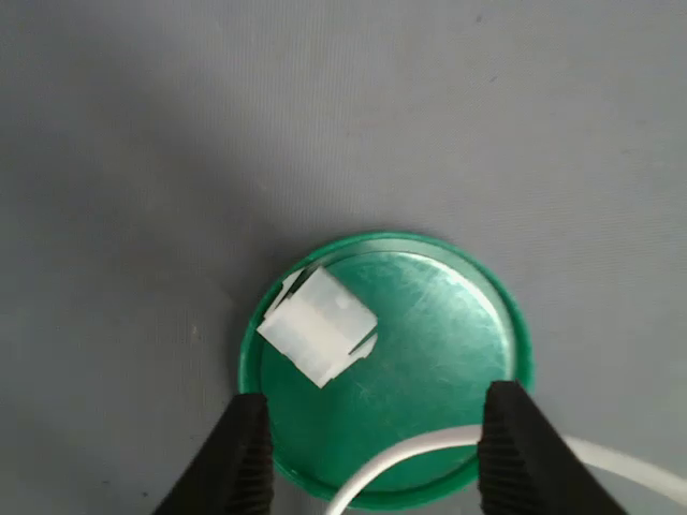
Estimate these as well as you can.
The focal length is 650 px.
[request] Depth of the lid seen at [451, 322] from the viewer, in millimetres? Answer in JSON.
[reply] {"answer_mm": 199}
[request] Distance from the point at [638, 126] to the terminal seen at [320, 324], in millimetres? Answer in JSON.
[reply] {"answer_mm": 109}
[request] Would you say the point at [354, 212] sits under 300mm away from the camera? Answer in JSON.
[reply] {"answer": true}
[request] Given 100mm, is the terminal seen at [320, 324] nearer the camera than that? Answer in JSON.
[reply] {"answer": false}
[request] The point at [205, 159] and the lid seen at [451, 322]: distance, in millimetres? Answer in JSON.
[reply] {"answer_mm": 88}
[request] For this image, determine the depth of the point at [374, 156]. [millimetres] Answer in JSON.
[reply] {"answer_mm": 190}
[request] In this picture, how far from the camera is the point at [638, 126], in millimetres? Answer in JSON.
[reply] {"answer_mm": 189}
